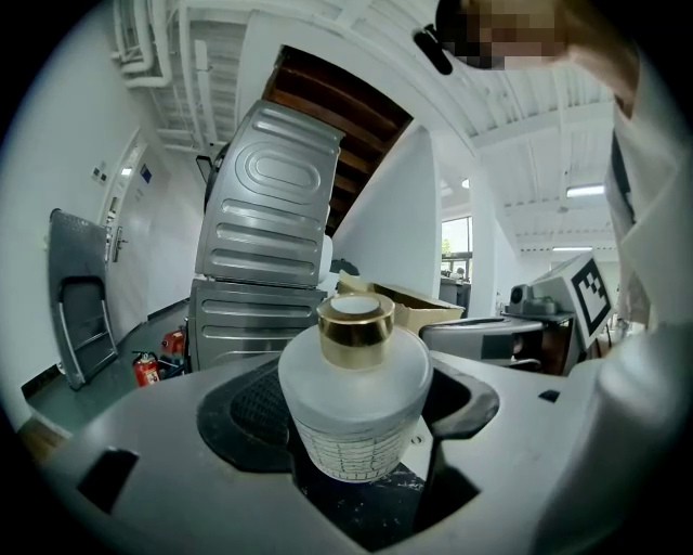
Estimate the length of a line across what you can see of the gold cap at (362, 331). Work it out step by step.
Physical span ≈ 3.2 cm
Opposite edges: (319, 331), (391, 331)
Apparent span = 391 - 319 = 72 px
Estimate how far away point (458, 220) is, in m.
5.891
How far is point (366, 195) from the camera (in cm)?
181.0
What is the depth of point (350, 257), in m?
1.938
